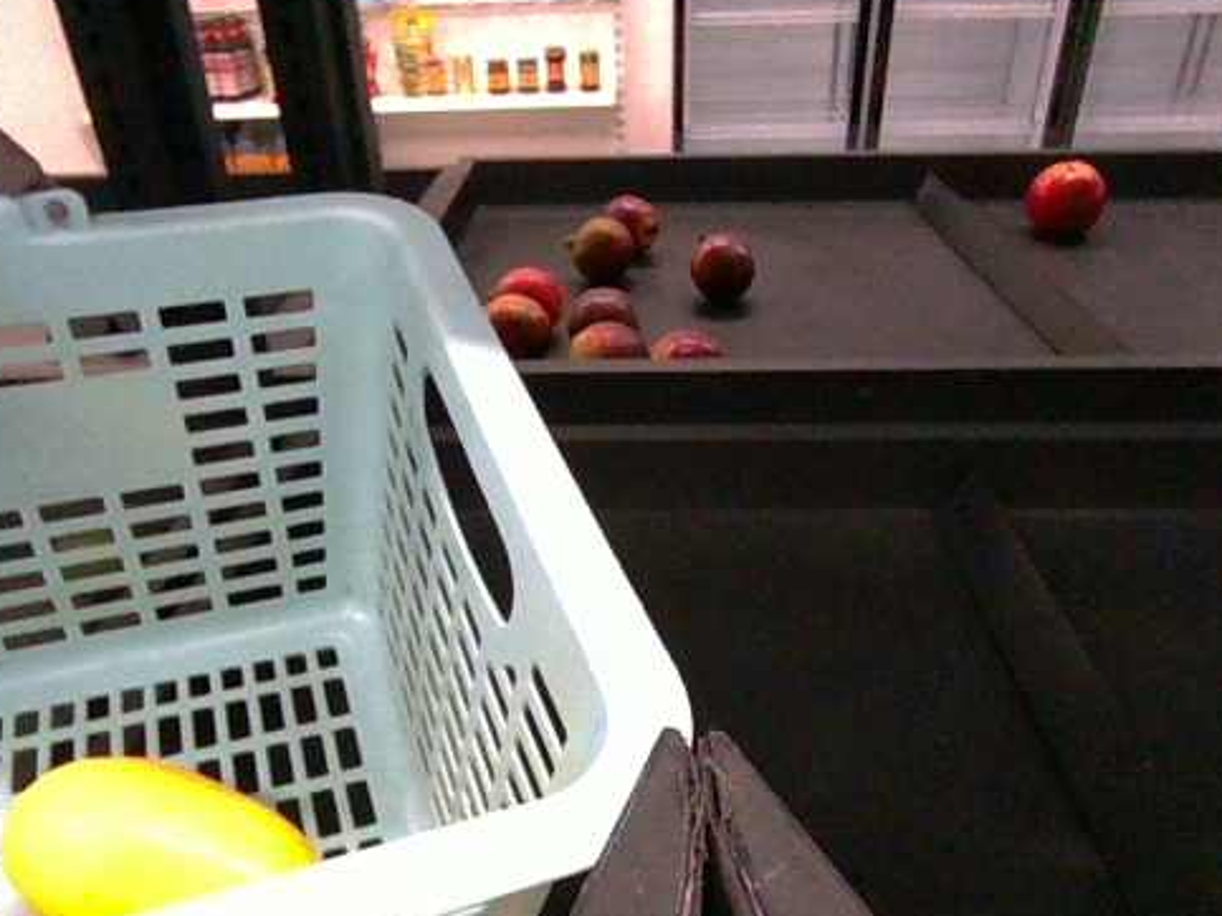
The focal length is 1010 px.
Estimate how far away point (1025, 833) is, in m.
0.575
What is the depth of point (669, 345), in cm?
98.5
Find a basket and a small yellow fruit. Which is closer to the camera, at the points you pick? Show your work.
Basket: at (135, 464), depth ~ 39.0 cm
Small yellow fruit: at (112, 838), depth ~ 32.7 cm
Comparison: 32.7 < 39.0
Closer to the camera: small yellow fruit
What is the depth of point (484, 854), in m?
0.178
